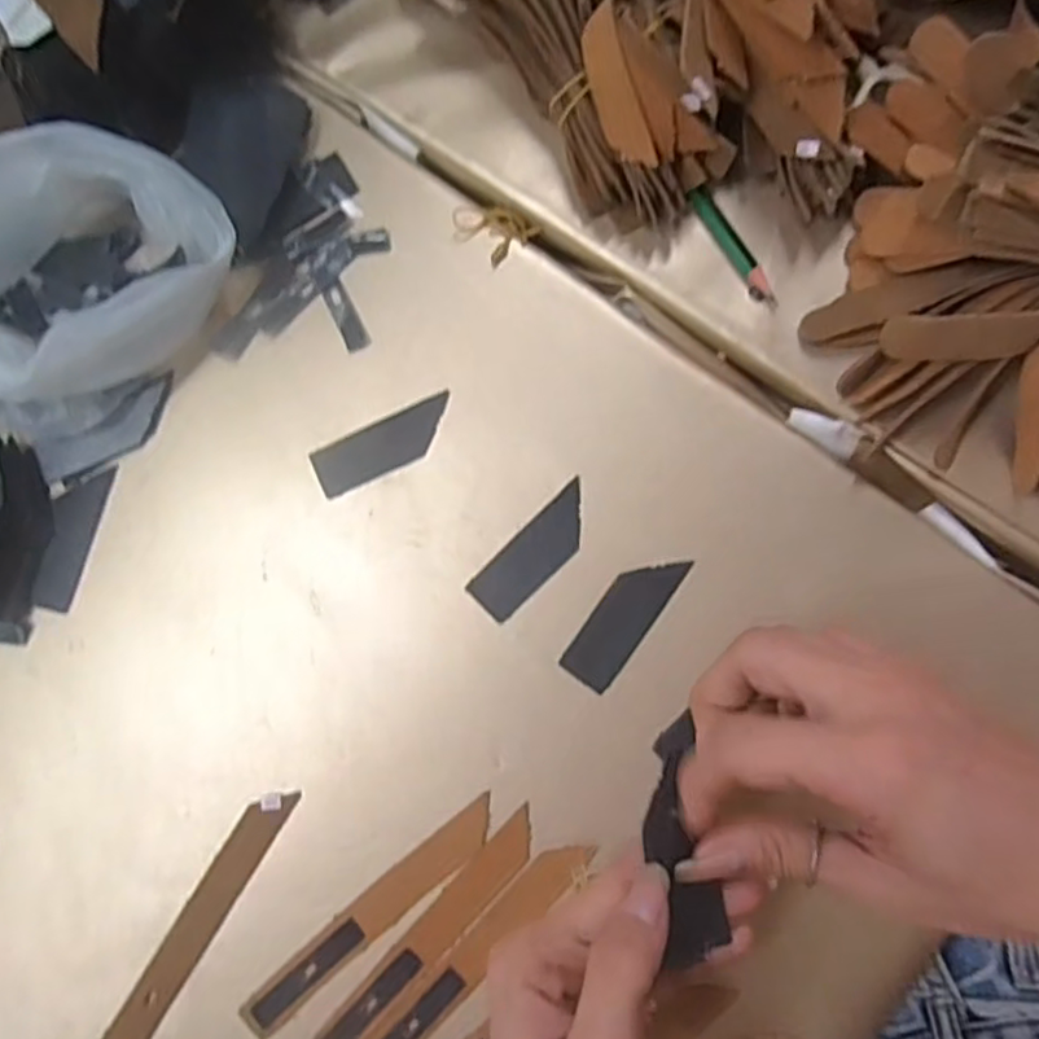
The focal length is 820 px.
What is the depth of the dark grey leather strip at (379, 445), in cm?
35.6
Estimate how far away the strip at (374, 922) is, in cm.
33.0
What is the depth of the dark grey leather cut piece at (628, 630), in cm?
34.1
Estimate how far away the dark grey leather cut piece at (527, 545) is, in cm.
34.6
